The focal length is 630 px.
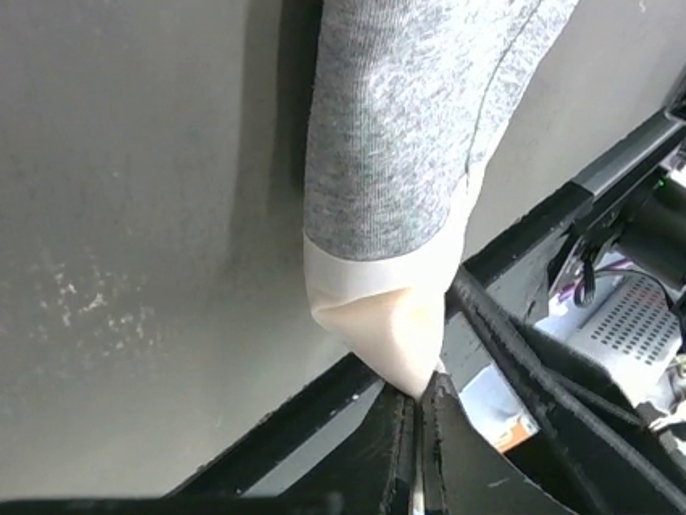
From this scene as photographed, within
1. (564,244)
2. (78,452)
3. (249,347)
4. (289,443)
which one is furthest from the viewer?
(564,244)

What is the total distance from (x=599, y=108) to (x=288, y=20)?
0.666 feet

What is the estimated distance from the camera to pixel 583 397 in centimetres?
17.4

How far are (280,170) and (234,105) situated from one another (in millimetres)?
22

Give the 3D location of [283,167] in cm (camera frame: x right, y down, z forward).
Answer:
(-1.1, -1.7, 12.5)

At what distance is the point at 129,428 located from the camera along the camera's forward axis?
0.141 meters

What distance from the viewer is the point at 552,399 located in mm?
150

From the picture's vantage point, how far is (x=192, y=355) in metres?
0.143

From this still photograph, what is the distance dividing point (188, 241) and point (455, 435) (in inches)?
2.30

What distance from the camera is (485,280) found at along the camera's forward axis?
0.302 metres

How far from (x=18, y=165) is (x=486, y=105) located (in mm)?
93

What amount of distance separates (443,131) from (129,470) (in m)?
0.108

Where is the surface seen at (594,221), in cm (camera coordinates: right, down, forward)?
(14.9, -2.1, 36.2)

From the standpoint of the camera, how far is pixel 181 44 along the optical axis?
0.298 feet

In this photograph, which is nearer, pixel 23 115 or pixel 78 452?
pixel 23 115

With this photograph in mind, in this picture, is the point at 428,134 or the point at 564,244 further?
the point at 564,244

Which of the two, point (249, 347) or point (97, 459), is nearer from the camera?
point (97, 459)

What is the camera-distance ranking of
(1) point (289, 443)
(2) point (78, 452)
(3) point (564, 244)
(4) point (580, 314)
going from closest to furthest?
(2) point (78, 452) < (1) point (289, 443) < (3) point (564, 244) < (4) point (580, 314)

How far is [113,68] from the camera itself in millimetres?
86

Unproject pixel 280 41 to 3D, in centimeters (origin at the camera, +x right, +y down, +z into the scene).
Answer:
(-1.0, -3.4, 10.4)

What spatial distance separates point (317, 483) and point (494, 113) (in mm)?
98

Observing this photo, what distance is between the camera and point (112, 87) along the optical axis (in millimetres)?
87

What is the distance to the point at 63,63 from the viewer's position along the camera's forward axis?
8.0 centimetres
